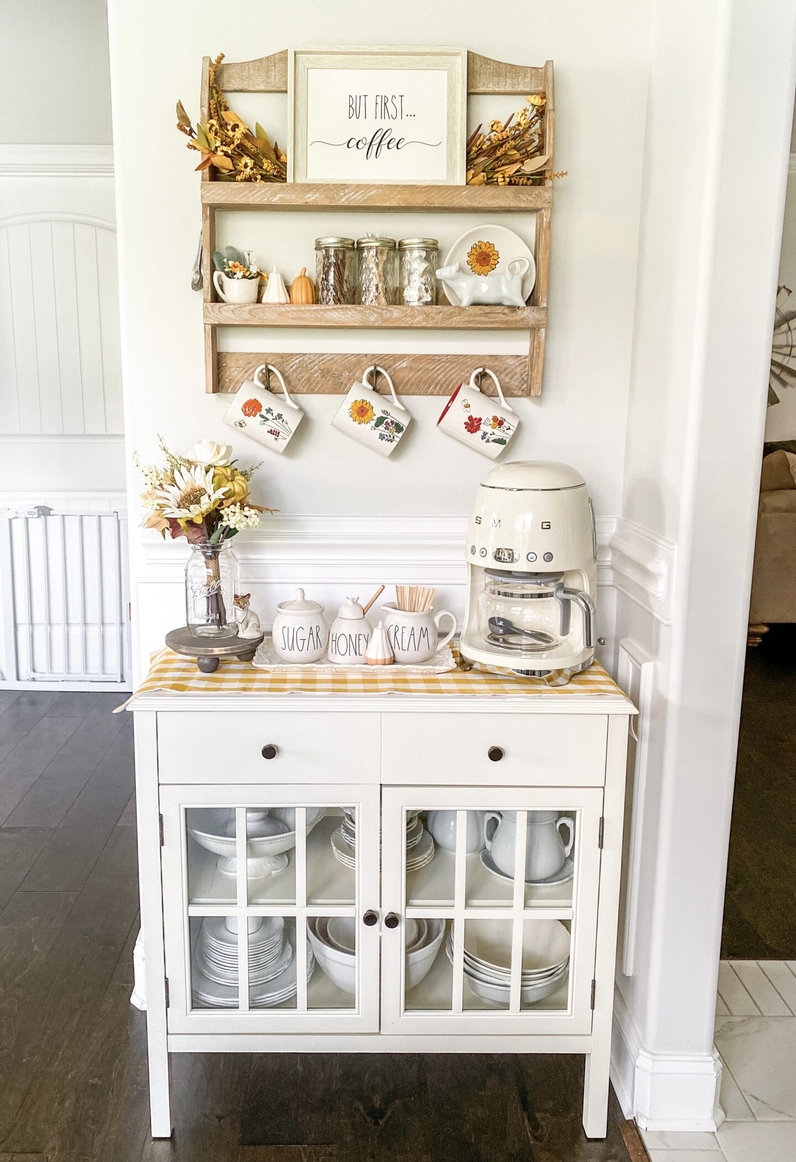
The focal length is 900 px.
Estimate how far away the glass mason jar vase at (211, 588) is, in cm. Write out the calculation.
Endpoints: (210, 543), (210, 636)
Physical size: about 17.7 cm
Size in pixels = 636 - 543 = 93 px
Depth = focal length * physical size / size in pixels = 900 * 17.7 / 93 = 171.3 cm
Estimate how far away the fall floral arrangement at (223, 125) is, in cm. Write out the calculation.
Endpoints: (210, 64), (284, 182)
Physical size: about 25.9 cm
Size in pixels = sqrt((284 - 210)^2 + (182 - 64)^2) = 139 px
Depth = focal length * physical size / size in pixels = 900 * 25.9 / 139 = 167.7 cm
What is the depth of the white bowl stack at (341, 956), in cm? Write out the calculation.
Endpoints: (308, 938), (444, 938)
Physical size: about 24.3 cm
Size in pixels = 444 - 308 = 136 px
Depth = focal length * physical size / size in pixels = 900 * 24.3 / 136 = 160.8 cm
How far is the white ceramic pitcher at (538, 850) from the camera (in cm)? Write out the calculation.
Endpoints: (485, 843), (573, 843)
Physical size: about 15.4 cm
Size in pixels = 573 - 485 = 88 px
Depth = focal length * physical size / size in pixels = 900 * 15.4 / 88 = 157.5 cm
